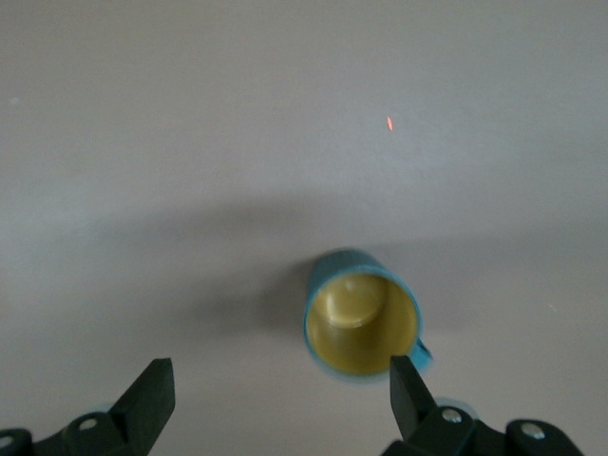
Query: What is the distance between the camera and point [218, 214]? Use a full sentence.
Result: The camera is separated from point [218, 214] by 33.5 cm.
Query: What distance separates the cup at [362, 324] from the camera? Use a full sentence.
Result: The cup at [362, 324] lies at roughly 33.7 cm from the camera.
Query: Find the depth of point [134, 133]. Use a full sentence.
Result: Point [134, 133] sits 32.9 cm from the camera.
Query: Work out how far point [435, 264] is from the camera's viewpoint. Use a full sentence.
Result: The distance between the lens and point [435, 264] is 33.5 cm.
